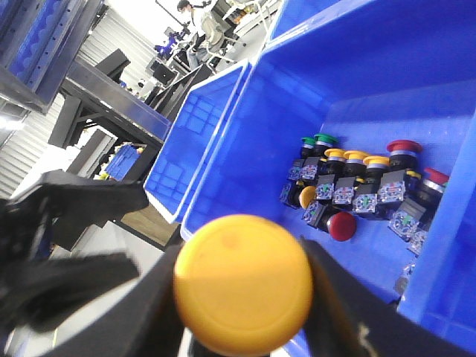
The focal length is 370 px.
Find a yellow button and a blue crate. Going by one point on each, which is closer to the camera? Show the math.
Yellow button: at (243, 278), depth ≈ 9.7 cm
Blue crate: at (179, 167), depth ≈ 103.5 cm
Compare the depths: 9.7 < 103.5
Closer: yellow button
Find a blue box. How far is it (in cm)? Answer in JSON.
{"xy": [375, 72], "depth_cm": 48.7}
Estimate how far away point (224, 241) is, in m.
0.103
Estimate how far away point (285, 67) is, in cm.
59.1
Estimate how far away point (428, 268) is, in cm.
19.4
